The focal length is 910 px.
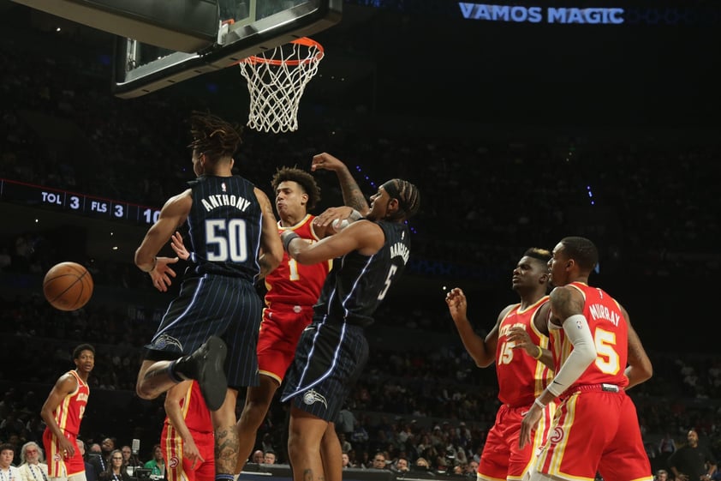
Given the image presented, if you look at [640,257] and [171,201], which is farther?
[640,257]

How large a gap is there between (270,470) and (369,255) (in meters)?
5.54

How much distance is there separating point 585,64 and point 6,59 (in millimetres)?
16846

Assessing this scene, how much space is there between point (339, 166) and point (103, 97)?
17699 mm

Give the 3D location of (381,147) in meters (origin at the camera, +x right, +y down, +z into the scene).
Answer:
(0.60, -2.62, 25.92)

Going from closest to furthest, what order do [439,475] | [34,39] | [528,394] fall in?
[528,394], [439,475], [34,39]

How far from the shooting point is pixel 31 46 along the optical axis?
22.8 m

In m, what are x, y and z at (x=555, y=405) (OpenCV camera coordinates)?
(1.33, 1.13, 6.24)

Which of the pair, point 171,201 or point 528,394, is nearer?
point 171,201

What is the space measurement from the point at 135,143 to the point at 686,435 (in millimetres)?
14322

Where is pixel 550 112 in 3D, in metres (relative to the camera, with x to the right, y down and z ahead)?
(5.92, -3.98, 28.50)

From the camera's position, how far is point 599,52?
28.2 metres

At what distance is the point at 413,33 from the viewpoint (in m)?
28.0

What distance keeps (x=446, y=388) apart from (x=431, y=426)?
5.68 feet

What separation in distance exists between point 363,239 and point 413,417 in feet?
49.3

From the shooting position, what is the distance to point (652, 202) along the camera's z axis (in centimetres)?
2530

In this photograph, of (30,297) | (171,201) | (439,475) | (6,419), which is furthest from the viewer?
(30,297)

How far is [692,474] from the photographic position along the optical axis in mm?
13977

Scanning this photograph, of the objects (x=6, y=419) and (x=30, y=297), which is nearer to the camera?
(x=6, y=419)

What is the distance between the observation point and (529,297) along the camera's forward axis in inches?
249

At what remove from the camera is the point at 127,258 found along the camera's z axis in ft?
74.6

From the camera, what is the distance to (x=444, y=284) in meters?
24.6

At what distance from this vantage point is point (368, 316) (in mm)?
5484
